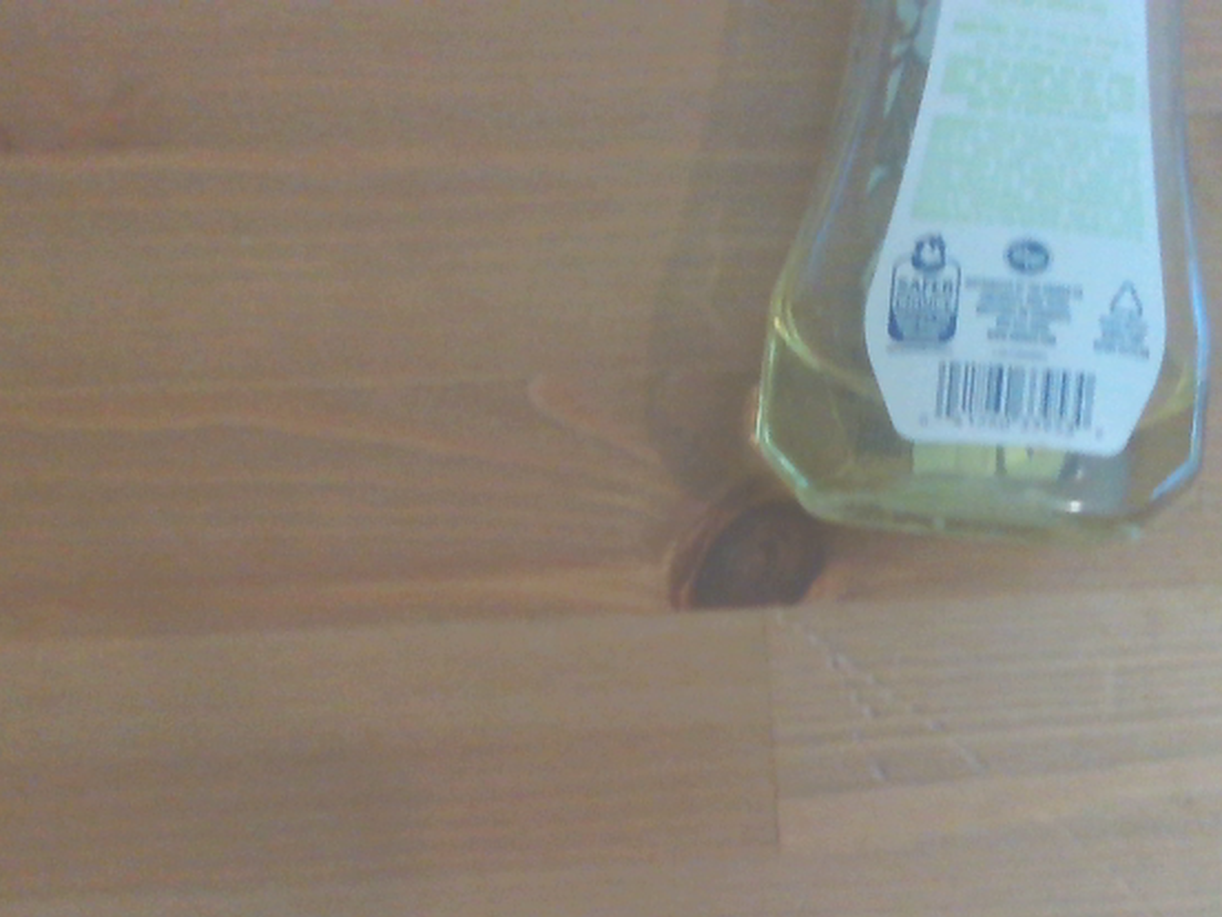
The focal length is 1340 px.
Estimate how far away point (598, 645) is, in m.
0.247
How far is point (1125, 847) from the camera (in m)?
0.248
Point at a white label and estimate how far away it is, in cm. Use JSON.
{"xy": [1015, 315], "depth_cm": 22.9}
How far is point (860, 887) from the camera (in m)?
0.245
